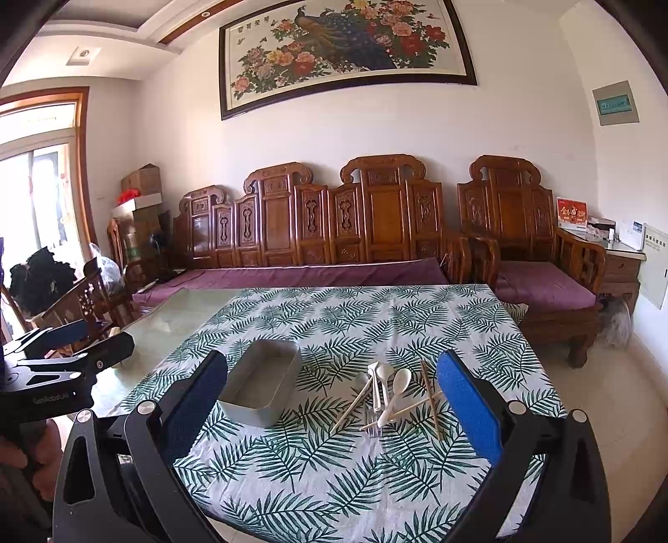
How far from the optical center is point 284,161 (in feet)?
5.149

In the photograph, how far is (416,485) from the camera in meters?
0.260

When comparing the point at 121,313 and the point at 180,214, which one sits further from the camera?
the point at 180,214

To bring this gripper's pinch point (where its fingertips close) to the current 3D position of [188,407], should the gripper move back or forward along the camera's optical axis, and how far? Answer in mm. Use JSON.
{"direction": "back", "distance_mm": 51}

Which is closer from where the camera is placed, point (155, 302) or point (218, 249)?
point (155, 302)

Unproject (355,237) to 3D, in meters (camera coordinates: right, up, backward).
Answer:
(0.139, 0.265, -1.526)

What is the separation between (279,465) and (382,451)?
6.36 inches

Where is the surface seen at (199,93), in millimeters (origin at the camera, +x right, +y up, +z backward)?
(-1095, 1554, -1479)

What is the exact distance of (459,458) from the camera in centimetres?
28.4

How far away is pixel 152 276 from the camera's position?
1.670 m

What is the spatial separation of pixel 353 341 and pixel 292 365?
191 mm

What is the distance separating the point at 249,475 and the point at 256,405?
0.518 feet

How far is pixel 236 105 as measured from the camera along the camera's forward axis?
1465 millimetres

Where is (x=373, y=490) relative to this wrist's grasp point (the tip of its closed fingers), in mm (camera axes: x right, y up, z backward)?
(56, -252, -138)

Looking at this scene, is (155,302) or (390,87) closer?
(390,87)

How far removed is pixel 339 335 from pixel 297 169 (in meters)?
1.253

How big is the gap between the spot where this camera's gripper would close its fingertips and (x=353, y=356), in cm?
46.1

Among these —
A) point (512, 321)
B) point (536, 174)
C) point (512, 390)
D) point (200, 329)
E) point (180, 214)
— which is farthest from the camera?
point (180, 214)

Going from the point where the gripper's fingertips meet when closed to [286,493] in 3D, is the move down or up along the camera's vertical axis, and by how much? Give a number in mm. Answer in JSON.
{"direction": "down", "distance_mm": 265}

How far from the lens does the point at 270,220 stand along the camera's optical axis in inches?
65.24

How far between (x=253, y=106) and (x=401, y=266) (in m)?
1.486

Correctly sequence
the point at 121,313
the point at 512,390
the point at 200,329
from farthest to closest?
the point at 121,313, the point at 200,329, the point at 512,390

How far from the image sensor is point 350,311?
76.6cm

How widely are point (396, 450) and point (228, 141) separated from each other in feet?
6.617

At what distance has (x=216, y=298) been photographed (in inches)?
38.31

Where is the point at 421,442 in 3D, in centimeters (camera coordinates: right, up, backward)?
(13.9, -25.4, -33.1)

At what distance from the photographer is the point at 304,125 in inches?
56.99
